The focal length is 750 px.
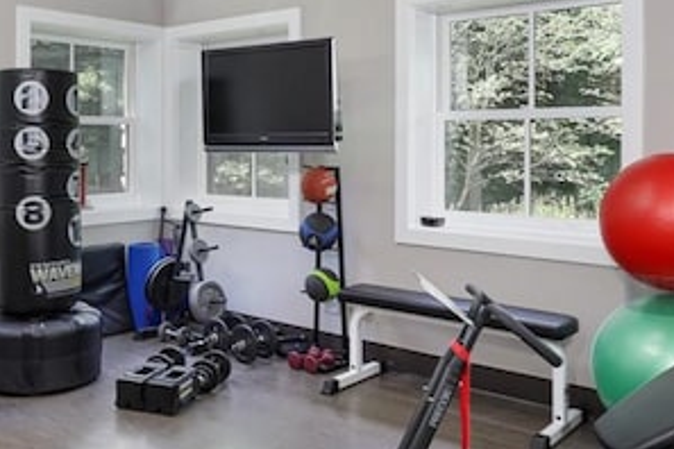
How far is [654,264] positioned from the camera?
3.09 m

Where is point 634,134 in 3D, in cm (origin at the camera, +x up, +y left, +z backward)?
(44, -139, -370)

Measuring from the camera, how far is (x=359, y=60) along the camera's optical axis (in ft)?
15.0

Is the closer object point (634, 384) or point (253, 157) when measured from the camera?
point (634, 384)

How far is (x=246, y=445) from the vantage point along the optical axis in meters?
3.43

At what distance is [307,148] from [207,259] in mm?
1465

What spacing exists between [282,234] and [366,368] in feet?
3.61

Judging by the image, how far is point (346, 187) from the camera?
4719mm

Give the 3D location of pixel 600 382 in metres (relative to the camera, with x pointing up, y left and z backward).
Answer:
(-0.62, -1.04, -3.26)

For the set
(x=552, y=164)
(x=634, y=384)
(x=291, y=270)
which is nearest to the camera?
(x=634, y=384)

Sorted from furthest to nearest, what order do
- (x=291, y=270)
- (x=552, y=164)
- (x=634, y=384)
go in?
(x=291, y=270) → (x=552, y=164) → (x=634, y=384)

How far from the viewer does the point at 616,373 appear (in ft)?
10.3

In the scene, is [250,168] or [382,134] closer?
[382,134]

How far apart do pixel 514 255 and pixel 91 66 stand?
3280 mm

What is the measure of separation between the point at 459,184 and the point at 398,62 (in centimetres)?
80

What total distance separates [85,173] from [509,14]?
2961 mm

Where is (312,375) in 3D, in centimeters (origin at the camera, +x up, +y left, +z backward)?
(-86, 16, -447)

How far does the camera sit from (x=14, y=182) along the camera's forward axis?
156 inches

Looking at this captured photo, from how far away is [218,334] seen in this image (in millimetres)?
4745

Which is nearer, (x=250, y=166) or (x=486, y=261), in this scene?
(x=486, y=261)

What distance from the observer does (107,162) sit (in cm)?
547

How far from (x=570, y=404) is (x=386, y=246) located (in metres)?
1.29

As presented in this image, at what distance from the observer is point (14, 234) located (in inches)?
157
